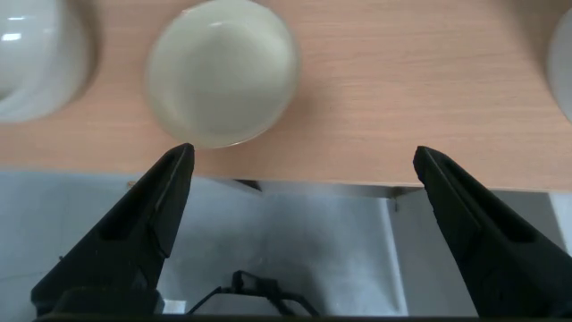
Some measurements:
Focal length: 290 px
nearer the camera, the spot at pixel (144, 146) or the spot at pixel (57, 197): spot at pixel (144, 146)
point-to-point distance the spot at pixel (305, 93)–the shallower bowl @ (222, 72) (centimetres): 8.8
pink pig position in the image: No pink pig in view
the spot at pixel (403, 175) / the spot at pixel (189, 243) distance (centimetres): 97.2
